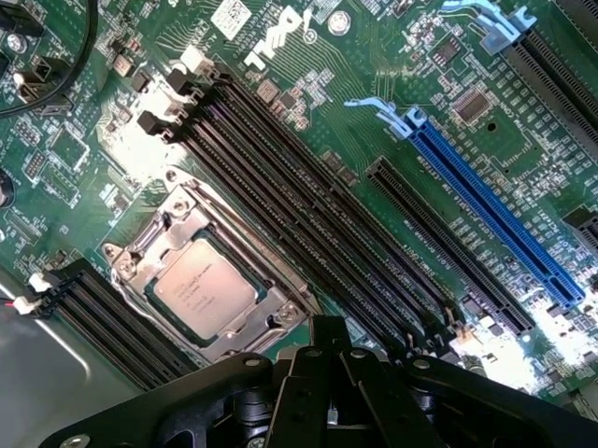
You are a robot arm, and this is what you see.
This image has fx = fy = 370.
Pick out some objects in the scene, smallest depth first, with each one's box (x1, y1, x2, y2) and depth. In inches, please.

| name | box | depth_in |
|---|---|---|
| black cable | [0, 0, 98, 119] | 5.6 |
| green motherboard | [0, 0, 598, 400] | 7.0 |

